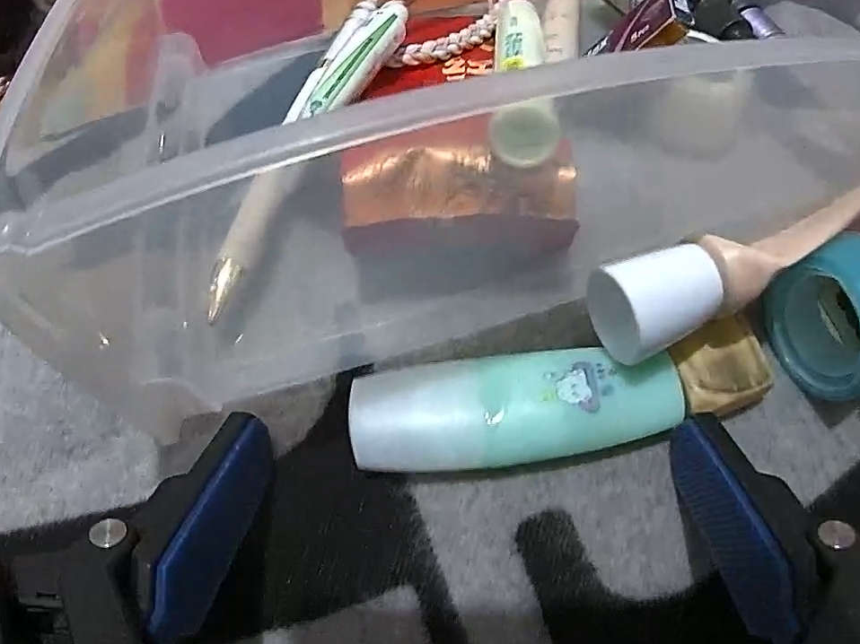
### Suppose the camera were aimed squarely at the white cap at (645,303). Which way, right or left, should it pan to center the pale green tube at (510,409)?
Left

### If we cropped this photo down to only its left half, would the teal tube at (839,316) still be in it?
No

